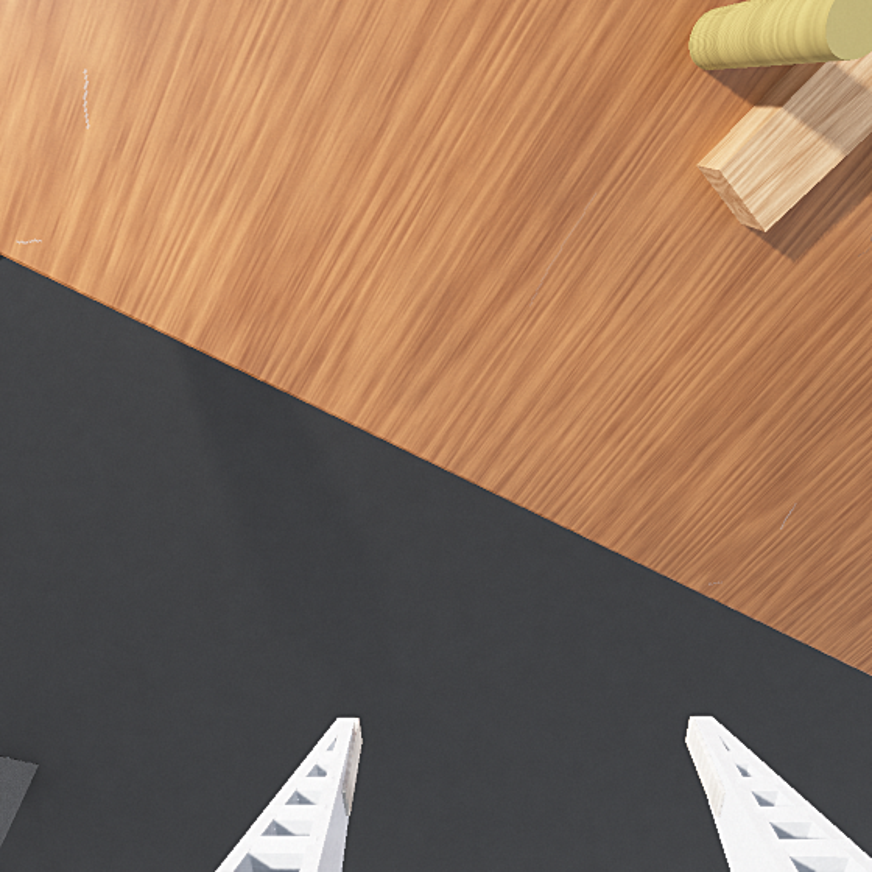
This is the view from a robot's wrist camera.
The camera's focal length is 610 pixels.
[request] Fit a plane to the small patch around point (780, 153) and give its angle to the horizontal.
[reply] about 0 degrees
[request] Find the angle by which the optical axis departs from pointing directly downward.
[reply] about 30 degrees
